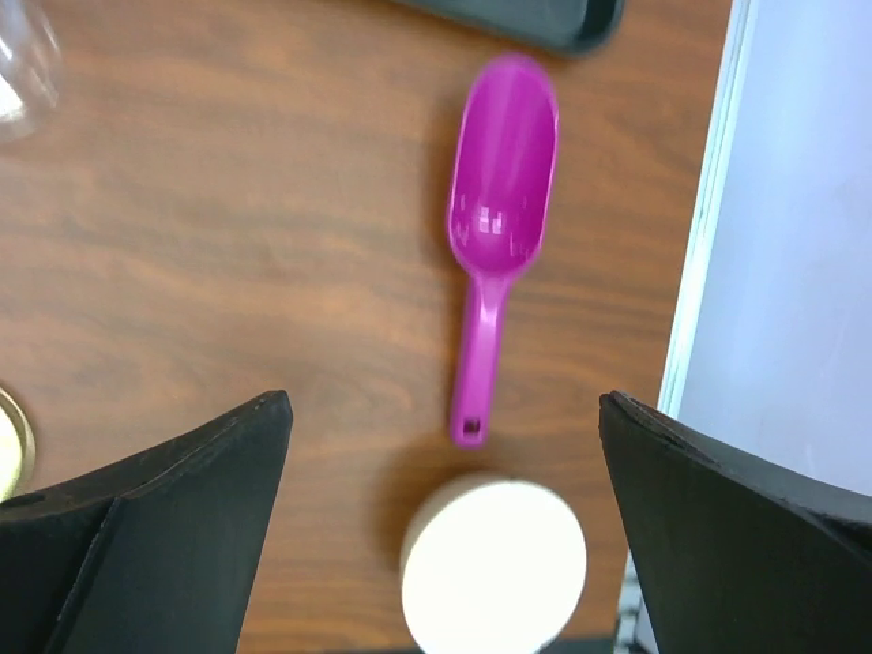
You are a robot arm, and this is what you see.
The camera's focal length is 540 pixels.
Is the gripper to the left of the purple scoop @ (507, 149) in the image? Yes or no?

Yes.

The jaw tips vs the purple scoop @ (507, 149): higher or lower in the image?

Lower.

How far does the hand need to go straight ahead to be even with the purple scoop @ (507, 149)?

21.3 cm.

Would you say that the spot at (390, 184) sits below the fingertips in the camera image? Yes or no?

No.

